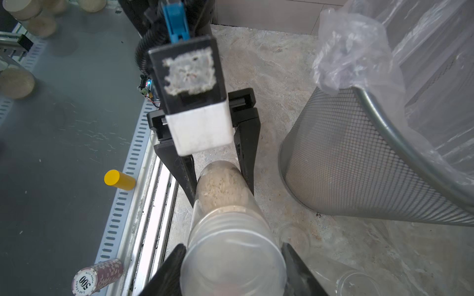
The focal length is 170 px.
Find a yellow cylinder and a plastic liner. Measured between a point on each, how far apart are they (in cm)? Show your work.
Yellow cylinder: pixel (119, 179), depth ~ 33.0 cm
Plastic liner: pixel (353, 48), depth ~ 13.4 cm
Offset across the image ~ 34.3 cm
Depth offset = 33.0 - 13.4 = 19.6 cm
Distance = sqrt(offset across the image**2 + depth offset**2) = sqrt(34.3**2 + 19.6**2) = 39.5 cm
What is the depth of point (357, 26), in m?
0.136
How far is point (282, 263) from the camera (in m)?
0.085
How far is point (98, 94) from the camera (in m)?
0.462
